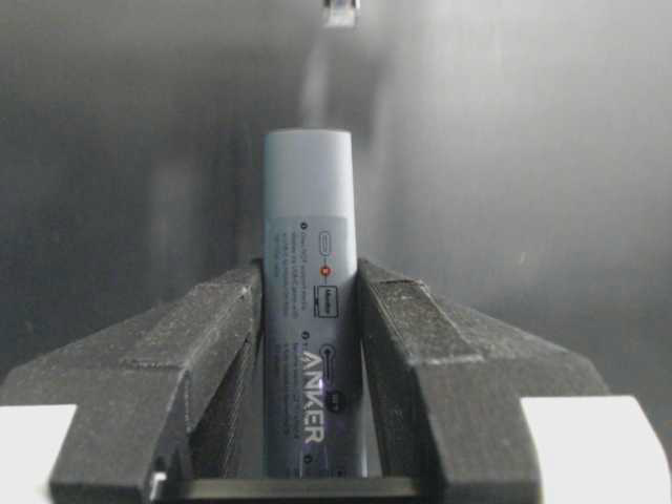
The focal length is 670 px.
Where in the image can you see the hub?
(307,226)

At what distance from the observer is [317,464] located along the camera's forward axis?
0.134 metres
